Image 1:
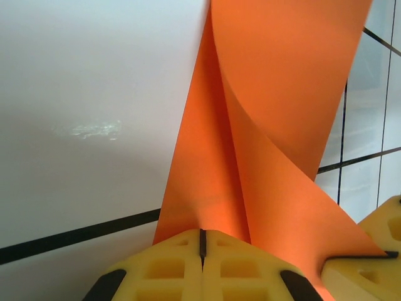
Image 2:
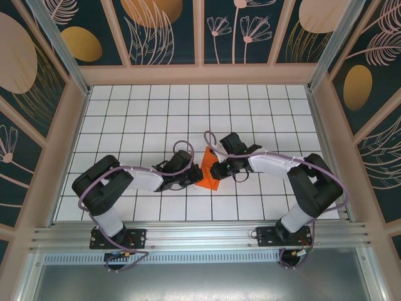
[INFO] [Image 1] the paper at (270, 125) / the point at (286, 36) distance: 45 mm
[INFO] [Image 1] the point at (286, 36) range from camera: 121 mm
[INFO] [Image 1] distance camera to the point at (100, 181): 71 mm
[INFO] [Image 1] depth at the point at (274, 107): 119 mm
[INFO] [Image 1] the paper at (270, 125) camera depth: 118 mm
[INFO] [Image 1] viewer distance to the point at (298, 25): 127 mm
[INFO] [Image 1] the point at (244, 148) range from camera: 89 mm
